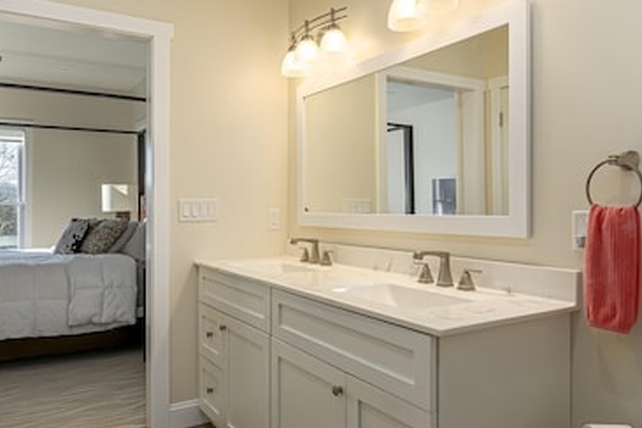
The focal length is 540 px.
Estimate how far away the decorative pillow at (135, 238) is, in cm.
451.6
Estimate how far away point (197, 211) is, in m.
2.797
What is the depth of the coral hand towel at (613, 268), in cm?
136.8
